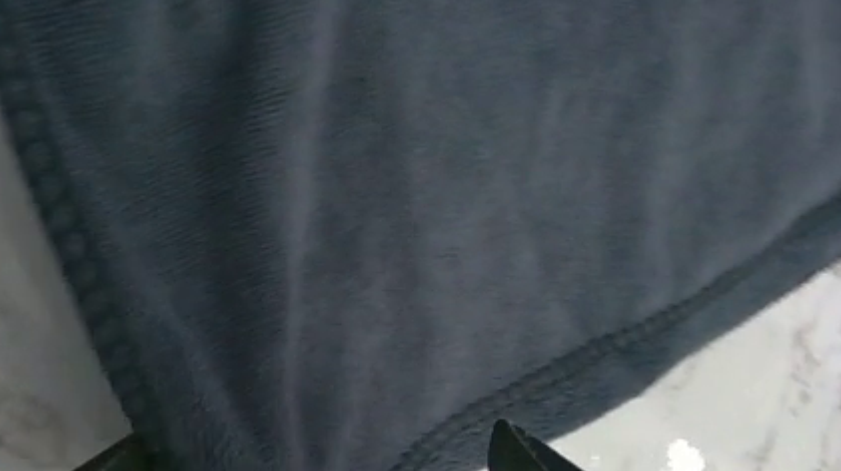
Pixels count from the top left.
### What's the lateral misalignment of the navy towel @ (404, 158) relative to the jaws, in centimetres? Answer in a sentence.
Relative to the jaws, the side-to-side position of the navy towel @ (404, 158) is 1.7 centimetres right.

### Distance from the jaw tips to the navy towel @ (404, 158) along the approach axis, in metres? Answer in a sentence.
Counting only the direction the gripper points, the navy towel @ (404, 158) is ahead of the jaw tips by 0.046 metres.

